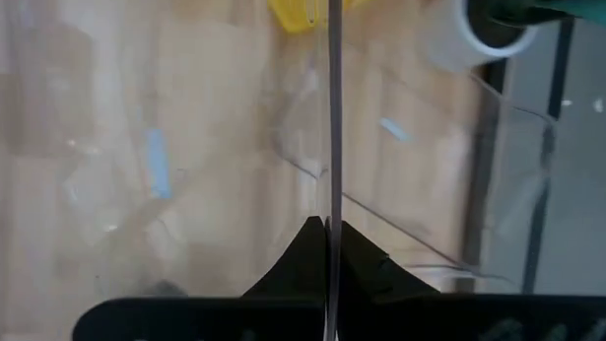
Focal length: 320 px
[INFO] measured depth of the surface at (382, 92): 15.3 in
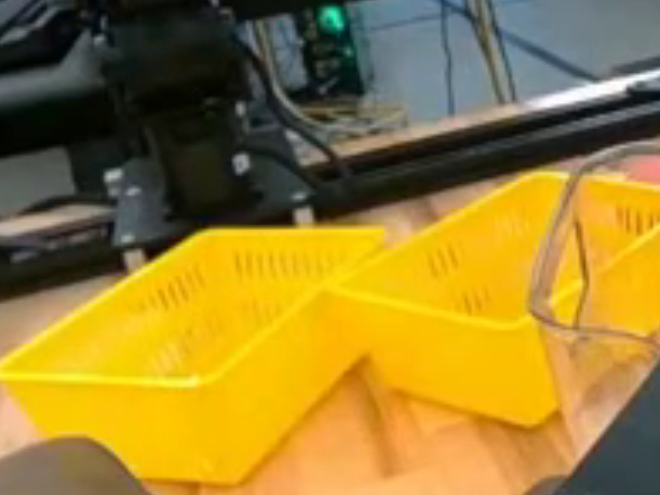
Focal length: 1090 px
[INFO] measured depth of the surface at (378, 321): 19.3 in
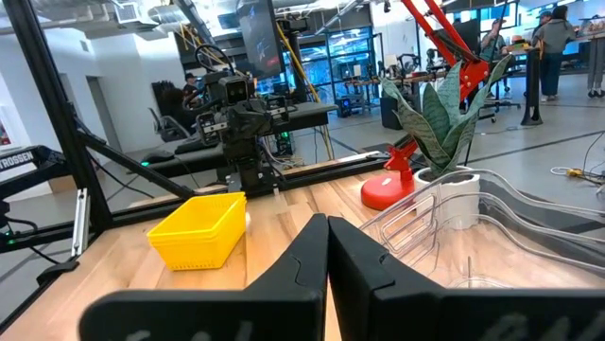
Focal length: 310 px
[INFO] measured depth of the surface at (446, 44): 21.1 in
